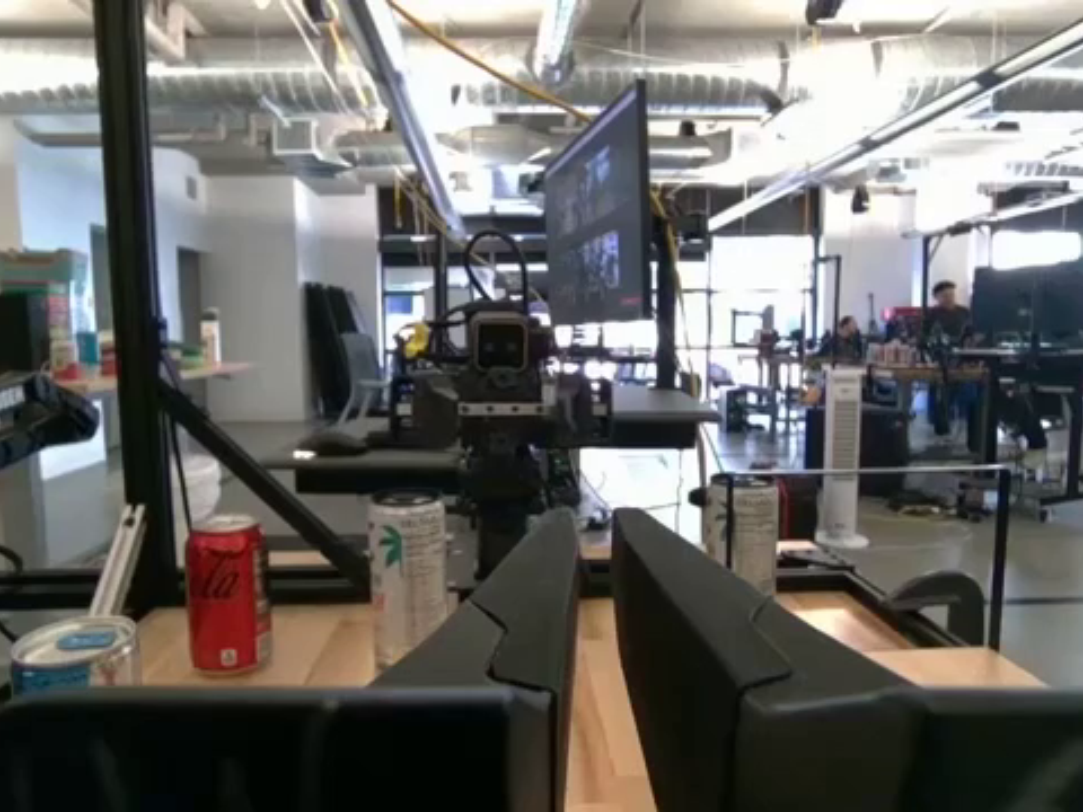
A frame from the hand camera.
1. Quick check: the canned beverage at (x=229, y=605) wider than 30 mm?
Yes.
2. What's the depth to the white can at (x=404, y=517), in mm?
534
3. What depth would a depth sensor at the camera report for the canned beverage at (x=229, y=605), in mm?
580
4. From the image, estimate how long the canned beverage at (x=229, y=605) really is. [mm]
127
